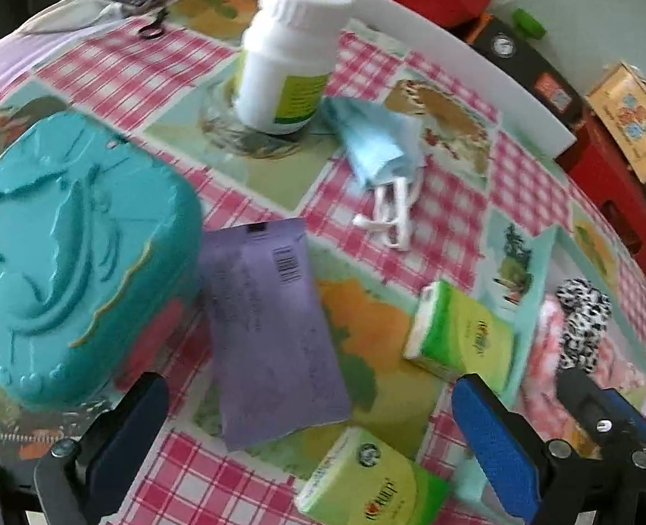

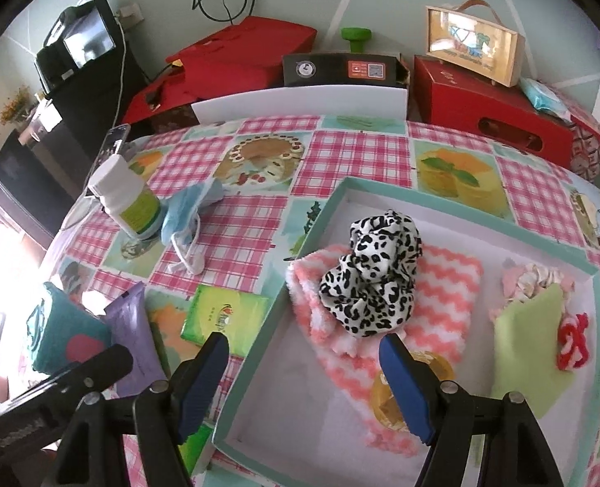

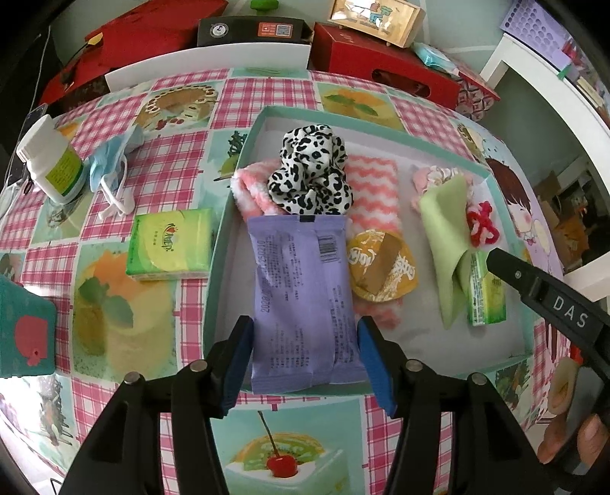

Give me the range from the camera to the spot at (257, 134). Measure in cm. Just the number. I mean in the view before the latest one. 33.8
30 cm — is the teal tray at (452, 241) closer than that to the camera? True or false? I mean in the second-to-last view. True
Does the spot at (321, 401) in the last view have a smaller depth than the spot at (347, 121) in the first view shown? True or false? True
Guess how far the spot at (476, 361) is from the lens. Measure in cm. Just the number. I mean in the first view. 16.5
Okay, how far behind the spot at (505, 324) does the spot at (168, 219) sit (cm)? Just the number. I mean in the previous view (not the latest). 10.3
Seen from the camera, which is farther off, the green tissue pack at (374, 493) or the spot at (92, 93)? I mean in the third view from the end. spot at (92, 93)
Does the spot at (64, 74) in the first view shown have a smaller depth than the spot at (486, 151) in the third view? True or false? True
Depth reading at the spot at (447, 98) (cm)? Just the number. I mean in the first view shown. 30.7
